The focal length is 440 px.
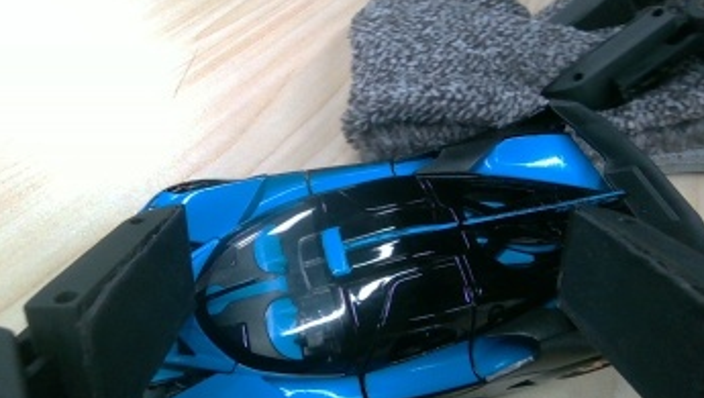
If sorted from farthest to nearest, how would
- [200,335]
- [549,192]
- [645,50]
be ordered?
[645,50]
[549,192]
[200,335]

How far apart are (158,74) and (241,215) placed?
97mm

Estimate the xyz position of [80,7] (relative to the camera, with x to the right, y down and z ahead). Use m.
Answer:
(-0.124, -0.087, 0.195)

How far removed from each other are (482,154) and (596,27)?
7.4cm

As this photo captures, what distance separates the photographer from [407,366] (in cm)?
9.1

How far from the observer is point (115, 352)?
0.202ft

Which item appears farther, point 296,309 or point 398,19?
point 398,19

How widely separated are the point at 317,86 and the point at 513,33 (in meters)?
0.074

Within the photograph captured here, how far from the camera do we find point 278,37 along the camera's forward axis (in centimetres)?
19.2

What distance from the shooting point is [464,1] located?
0.499 ft

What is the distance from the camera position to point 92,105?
160 millimetres

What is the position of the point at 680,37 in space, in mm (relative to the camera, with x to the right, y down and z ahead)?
(99, -49, 137)

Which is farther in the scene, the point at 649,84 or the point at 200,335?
the point at 649,84

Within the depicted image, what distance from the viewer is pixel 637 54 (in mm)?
138

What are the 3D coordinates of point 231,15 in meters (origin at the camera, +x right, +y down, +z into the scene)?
(-0.055, -0.084, 0.200)

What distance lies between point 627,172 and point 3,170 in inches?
7.40

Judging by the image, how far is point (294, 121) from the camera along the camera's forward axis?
0.163 metres

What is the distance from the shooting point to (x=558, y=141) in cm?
12.4

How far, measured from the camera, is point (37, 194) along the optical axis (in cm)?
13.5

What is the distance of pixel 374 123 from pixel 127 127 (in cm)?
9.1

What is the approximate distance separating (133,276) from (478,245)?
69 mm

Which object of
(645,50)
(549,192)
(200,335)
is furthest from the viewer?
(645,50)
